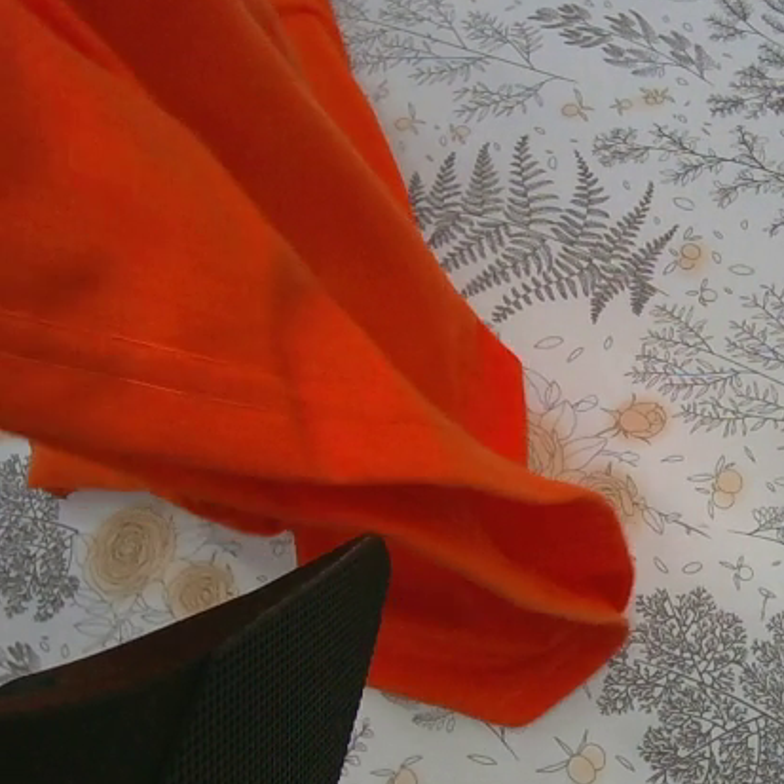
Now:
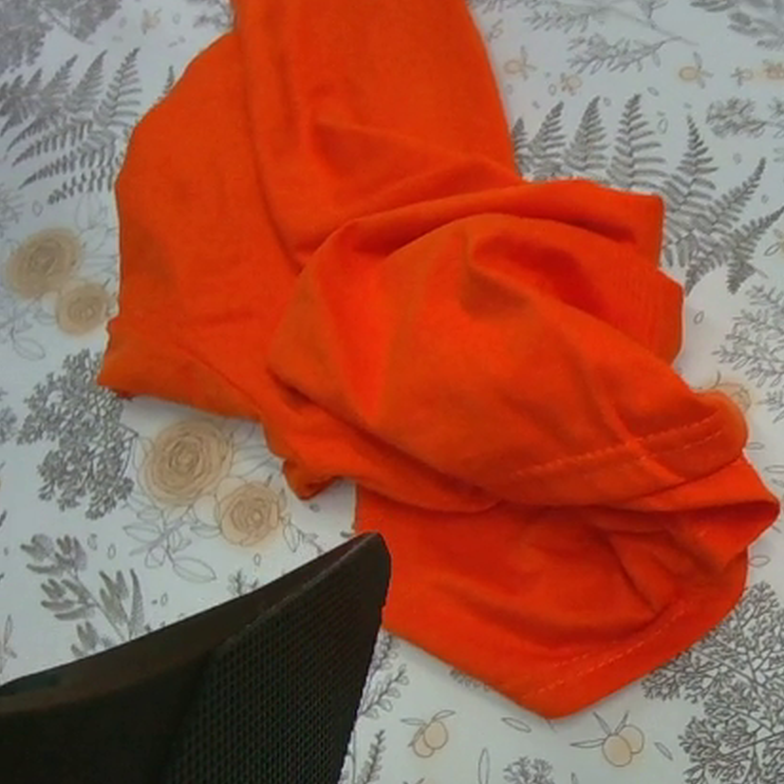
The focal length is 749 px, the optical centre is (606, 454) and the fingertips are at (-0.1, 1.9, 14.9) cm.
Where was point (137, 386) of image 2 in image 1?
[72, 481]
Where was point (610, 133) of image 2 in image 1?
[503, 177]
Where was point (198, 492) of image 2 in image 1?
[144, 580]
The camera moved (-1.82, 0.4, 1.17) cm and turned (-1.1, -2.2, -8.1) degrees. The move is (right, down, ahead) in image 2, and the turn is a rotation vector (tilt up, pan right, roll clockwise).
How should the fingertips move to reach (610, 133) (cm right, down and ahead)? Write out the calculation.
In image 1: (503, 177)
Lens distortion: small
With the camera's turn undone = (503, 177) rotated by (1.1, 2.2, 8.1) degrees = (573, 152)
Shift in x = 573 - 610 = -37 px
Pixels from centre = 573 - 606 = -33 px
Depth = (focal length × move right - pixels from centre × move ahead) / shift = (749 × (-1.82) - (-33) × 1.17) / (-37) = (-1363.18 - (-38.61)) / (-37) = -1324.57 / (-37) = 35.8 cm
Right of the camera = (x - centre x) × depth / focal length = (610 - 606) × 35.8 / 749 = 0.2 cm
Down from the camera = (y - centre y) × depth / focal length = (133 - 454) × 35.8 / 749 = -15.3 cm
Offset = (right, down, depth) - fingertips = (0.2, -15.3, 35.8) - (-0.1, 1.9, 14.9) = (0.3, -17.2, 20.9) cm
Between the fingers? no
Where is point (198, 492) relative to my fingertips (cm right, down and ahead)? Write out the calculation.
In image 1: (144, 580)
Lens distortion: small, but there's too little parallax to triangulate reliably
Depth ≈ 31.0 cm
Right of the camera ≈ -17.1 cm
Down from the camera ≈ 1.6 cm
Offset = (right, down, depth) - fingertips = (-17.1, 1.6, 31.0) - (-0.1, 1.9, 14.9) = (-17.0, -0.3, 16.1) cm
Between the fingers? no
